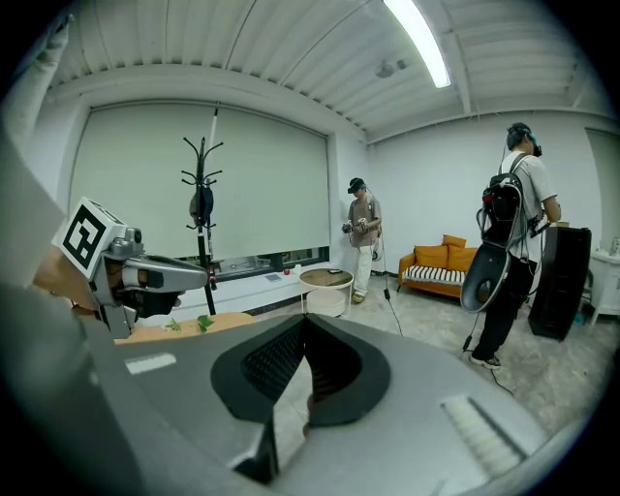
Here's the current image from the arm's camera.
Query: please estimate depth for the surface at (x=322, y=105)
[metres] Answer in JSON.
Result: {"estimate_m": 1.78}
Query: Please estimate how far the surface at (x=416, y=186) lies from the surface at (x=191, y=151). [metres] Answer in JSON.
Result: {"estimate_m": 3.21}
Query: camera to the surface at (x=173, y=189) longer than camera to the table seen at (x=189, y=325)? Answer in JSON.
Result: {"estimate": true}
